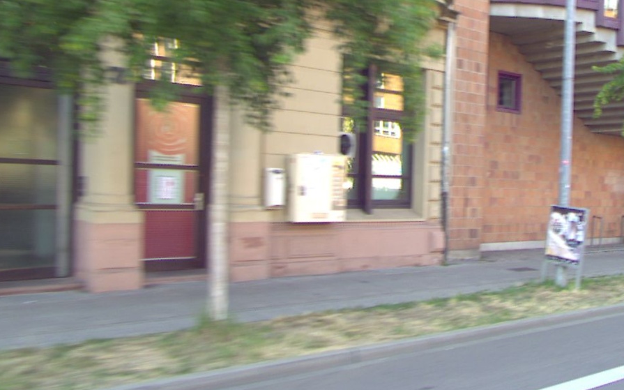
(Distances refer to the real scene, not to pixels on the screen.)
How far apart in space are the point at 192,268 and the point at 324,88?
3.39m

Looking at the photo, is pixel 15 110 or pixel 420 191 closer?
pixel 15 110

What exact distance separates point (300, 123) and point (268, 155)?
0.75 m

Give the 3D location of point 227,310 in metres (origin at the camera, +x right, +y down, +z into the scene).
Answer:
(-0.91, 1.22, 7.74)

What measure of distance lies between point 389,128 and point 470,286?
168 inches

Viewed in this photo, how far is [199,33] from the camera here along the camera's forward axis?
232 inches

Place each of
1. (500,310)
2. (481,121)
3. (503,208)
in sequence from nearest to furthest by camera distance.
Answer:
(500,310)
(481,121)
(503,208)

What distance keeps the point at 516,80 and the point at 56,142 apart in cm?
1048

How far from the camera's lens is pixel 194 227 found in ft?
34.6

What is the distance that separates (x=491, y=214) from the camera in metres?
15.3

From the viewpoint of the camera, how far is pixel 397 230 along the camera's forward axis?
474 inches

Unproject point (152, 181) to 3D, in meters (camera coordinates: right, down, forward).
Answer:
(-2.25, -0.18, 10.22)

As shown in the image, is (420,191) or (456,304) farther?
(420,191)

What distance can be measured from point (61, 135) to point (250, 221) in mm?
2709

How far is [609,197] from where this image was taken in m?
17.9

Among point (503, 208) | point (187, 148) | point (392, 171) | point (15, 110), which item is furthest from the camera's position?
point (503, 208)

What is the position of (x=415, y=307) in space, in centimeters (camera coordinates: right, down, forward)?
(130, 134, 848)

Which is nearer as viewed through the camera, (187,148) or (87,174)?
(87,174)

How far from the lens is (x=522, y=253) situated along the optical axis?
14444mm

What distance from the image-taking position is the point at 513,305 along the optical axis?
8.88m

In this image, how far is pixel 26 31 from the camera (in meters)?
6.35

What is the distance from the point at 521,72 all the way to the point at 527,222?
341cm

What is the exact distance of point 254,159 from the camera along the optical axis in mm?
10249
